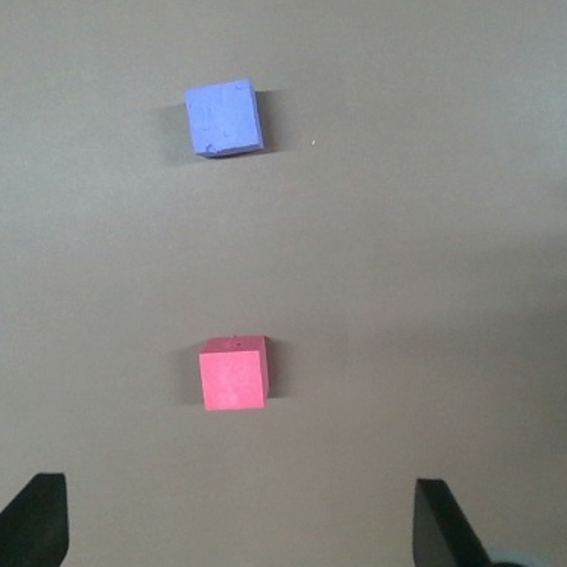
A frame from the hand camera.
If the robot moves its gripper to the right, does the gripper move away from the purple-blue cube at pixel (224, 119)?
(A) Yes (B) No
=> A
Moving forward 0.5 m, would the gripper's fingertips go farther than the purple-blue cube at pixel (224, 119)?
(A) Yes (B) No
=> A
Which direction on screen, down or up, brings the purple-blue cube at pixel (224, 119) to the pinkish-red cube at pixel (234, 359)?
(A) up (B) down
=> B
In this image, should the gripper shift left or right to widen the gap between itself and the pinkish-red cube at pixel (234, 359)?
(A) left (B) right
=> B
